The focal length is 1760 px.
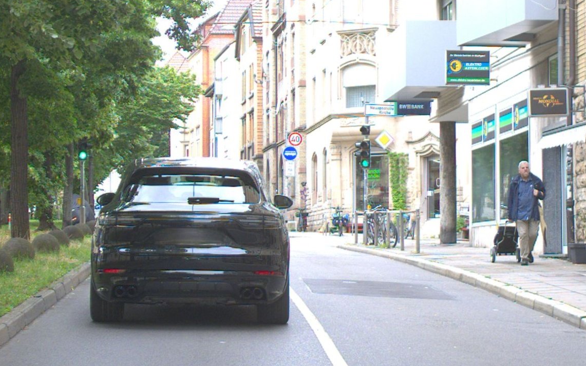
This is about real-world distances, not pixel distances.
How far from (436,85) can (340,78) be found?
33690mm

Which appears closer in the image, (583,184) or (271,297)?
(271,297)

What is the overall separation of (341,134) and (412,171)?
15.6ft

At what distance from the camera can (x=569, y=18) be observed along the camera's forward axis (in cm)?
3129

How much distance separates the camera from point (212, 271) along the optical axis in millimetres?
16236

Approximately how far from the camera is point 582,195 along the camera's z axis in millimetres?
31123

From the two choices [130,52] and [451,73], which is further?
[451,73]

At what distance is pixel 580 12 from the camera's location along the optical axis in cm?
3136

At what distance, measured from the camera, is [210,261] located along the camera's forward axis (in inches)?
639

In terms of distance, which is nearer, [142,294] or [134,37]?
[142,294]

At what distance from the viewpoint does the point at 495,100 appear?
134 feet

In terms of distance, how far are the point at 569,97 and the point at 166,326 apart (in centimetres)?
1457

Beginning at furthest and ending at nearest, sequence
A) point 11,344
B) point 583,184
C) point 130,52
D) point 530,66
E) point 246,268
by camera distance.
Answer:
point 530,66, point 130,52, point 583,184, point 246,268, point 11,344

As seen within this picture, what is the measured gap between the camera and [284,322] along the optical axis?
16965 mm

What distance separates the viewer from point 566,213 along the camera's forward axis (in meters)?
33.6

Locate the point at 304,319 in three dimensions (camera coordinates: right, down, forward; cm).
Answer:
(12, 141, 1830)

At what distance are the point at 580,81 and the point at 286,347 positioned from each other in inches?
670

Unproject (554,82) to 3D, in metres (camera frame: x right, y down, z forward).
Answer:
(5.12, -1.95, 34.51)

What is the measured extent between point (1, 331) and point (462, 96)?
31708 millimetres

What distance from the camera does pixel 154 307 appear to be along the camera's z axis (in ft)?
55.9

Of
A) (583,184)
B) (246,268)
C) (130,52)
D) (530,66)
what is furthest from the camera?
(530,66)

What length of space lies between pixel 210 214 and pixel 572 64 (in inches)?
725

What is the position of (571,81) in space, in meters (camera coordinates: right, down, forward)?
(5.29, -1.91, 33.53)
